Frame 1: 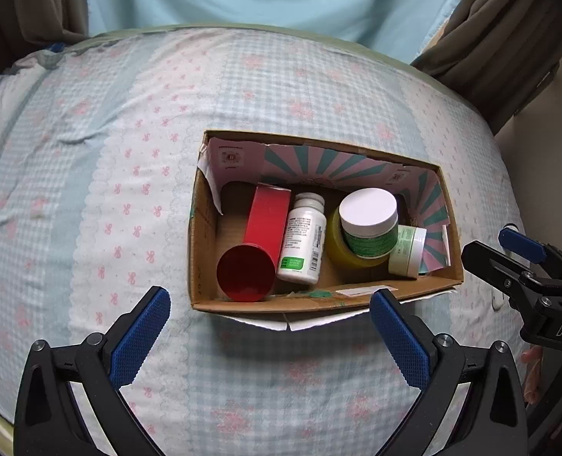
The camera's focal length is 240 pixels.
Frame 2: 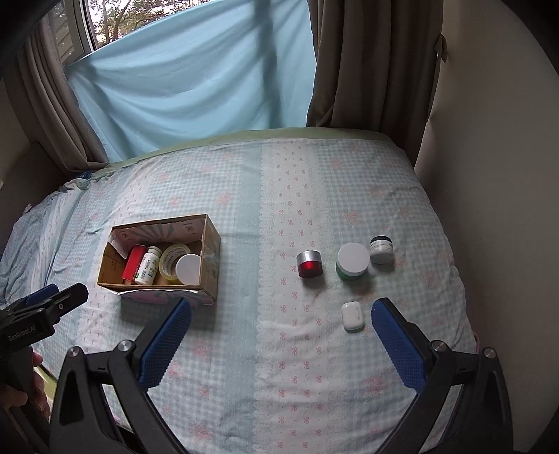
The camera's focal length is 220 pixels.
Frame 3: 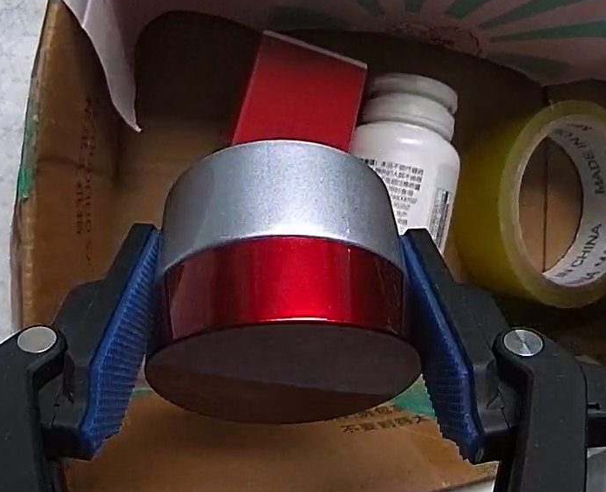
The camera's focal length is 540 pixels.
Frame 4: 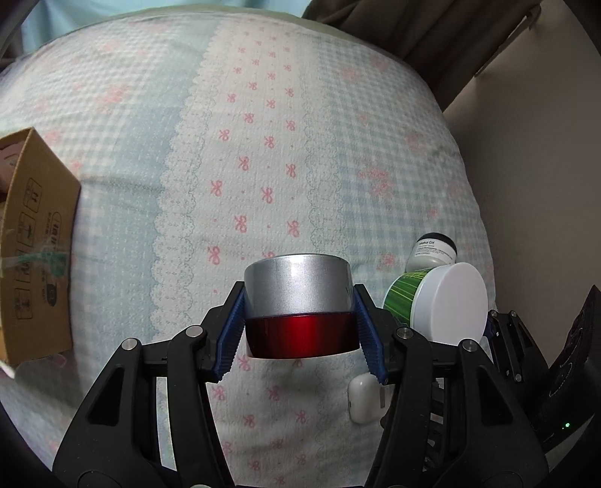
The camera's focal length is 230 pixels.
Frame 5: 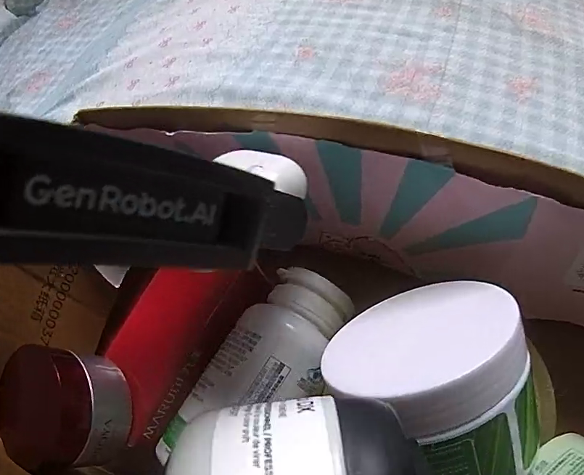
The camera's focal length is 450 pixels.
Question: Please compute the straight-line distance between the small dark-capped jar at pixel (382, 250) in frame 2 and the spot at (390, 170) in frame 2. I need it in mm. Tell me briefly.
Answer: It's about 332 millimetres.

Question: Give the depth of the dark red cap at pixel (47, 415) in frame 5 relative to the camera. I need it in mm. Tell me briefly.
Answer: That's 145 millimetres.

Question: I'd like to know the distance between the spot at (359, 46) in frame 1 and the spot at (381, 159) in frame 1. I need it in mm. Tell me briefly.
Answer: It's about 500 millimetres.

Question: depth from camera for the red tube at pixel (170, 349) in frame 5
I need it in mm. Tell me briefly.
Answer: Around 185 millimetres.

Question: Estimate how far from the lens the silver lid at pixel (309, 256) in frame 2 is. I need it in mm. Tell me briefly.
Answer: Approximately 434 millimetres.

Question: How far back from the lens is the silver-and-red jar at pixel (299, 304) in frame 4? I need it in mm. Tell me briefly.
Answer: 84 millimetres.

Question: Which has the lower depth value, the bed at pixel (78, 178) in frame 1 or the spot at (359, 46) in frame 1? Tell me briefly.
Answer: The bed at pixel (78, 178) in frame 1 is in front.

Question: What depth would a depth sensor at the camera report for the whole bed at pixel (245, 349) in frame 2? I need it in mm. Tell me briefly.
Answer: It's roughly 389 millimetres from the lens.

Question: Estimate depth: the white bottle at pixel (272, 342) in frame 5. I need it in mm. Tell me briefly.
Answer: 176 millimetres from the camera.

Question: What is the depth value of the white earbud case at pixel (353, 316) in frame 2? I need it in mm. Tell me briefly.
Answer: I'd estimate 388 millimetres.

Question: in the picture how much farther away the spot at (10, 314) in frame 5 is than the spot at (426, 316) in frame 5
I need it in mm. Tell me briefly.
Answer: 44 millimetres farther.

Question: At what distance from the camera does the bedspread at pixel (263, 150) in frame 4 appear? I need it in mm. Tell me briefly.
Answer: The camera is 222 millimetres from the bedspread at pixel (263, 150) in frame 4.

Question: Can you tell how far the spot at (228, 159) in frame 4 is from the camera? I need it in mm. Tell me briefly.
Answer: Roughly 208 millimetres.

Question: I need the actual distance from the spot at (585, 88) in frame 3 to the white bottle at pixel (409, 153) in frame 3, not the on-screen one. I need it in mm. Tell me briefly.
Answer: I get 144 millimetres.

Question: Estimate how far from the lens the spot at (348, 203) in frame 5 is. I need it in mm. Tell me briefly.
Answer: Roughly 189 millimetres.

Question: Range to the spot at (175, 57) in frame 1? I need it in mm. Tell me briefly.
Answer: Approximately 362 millimetres.

